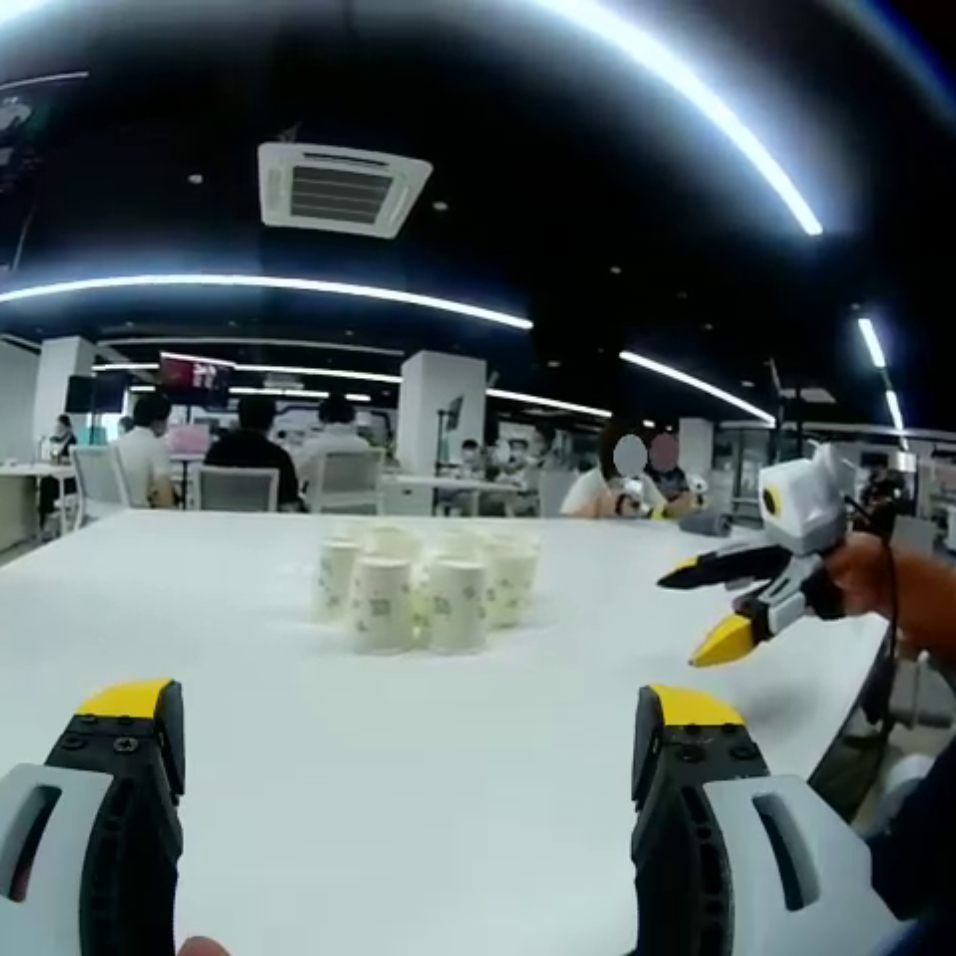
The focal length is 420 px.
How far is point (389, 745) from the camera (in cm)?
23.5
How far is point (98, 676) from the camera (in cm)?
24.2
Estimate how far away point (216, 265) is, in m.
3.069
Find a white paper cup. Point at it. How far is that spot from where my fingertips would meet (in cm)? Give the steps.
Where the fingertips would meet: at (411, 662), depth ≈ 12.4 cm
White paper cup: at (381, 616), depth ≈ 36.9 cm
Ahead = object depth − fingertip depth = 36.9 − 12.4 = 24.5 cm
Right of the fingertips ≈ -3.2 cm
Down from the fingertips ≈ 5.4 cm
Total distance = √(ahead² + right² + down²) = √(24.5² + (-3.2)² + 5.4²) = 25.3 cm
